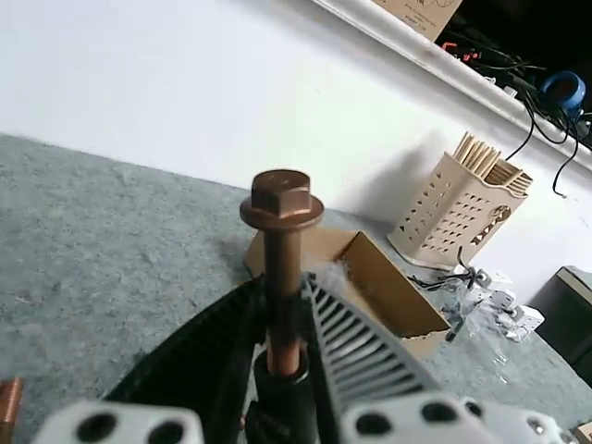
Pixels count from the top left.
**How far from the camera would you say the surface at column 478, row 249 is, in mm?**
about 691 mm

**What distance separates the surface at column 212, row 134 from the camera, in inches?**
about 19.5 in

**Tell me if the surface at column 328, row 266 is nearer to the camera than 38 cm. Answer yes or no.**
no

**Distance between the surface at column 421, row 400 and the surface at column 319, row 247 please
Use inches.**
about 15.6 in

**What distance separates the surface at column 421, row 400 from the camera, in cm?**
about 7.4 cm

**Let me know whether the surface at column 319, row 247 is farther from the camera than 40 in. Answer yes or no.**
no

